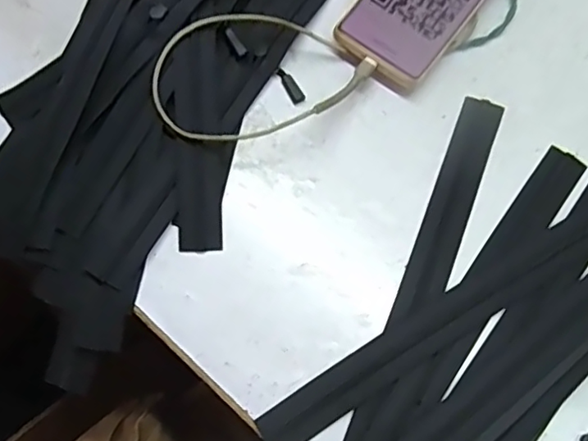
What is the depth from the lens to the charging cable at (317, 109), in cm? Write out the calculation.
Edge pixels: (152, 70), (376, 69)
Physical size across the line of sight: about 16.6 cm
Apparent size = sqrt((376 - 152)^2 + (70 - 69)^2) = 224 px
Focal length: about 570 px
Depth = focal length * physical size / apparent size = 570 * 16.6 / 224 = 42.2 cm
